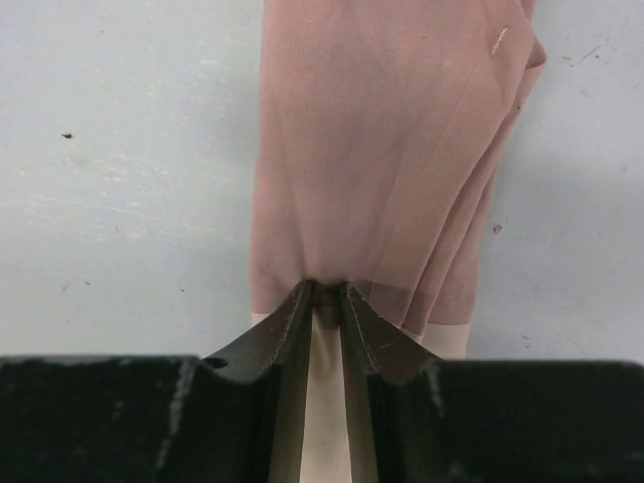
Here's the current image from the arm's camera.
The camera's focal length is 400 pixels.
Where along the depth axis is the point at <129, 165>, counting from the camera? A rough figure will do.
13 cm.
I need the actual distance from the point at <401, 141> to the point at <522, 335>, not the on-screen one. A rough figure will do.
11 cm.
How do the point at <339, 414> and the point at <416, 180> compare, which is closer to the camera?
The point at <416, 180>.
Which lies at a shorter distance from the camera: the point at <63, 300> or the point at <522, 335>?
The point at <63, 300>.
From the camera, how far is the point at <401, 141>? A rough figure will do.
14 cm.
